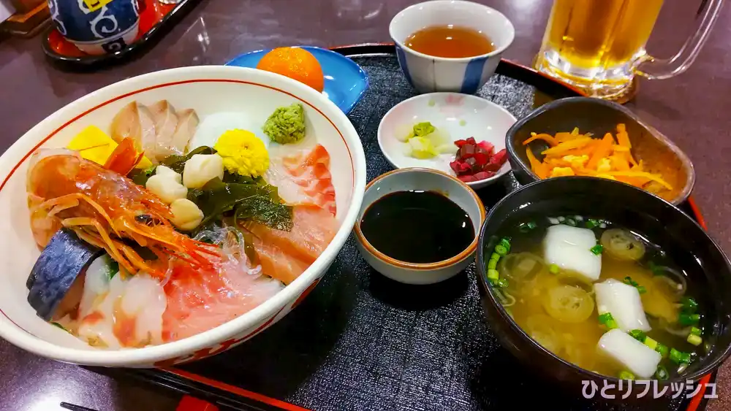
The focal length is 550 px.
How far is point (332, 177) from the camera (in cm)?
31.7
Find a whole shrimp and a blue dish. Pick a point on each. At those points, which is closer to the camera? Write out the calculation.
Whole shrimp: at (107, 210), depth ≈ 27.3 cm
Blue dish: at (332, 69), depth ≈ 42.9 cm
Compare the depths: 27.3 < 42.9
Closer: whole shrimp
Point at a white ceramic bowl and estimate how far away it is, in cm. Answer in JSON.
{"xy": [449, 120], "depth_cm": 40.9}
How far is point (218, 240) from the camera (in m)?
0.279
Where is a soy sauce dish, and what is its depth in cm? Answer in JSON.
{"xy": [418, 225], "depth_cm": 32.6}
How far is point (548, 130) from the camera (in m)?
0.351
